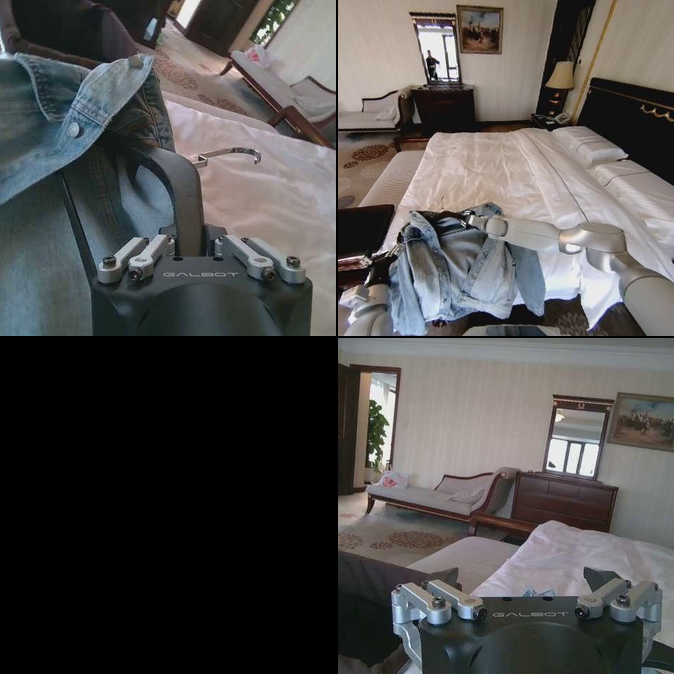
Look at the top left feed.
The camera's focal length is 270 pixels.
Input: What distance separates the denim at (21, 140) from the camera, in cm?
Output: It's roughly 28.5 cm from the lens.
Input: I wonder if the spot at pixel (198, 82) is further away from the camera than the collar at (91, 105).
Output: Yep.
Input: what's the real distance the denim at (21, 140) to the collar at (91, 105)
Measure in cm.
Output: Somewhere around 8.0 cm.
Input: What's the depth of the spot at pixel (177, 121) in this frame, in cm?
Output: The camera is 60.8 cm from the spot at pixel (177, 121).
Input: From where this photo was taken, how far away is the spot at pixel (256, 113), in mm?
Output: Its depth is about 3240 mm.
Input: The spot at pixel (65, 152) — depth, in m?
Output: Approximately 0.284 m.
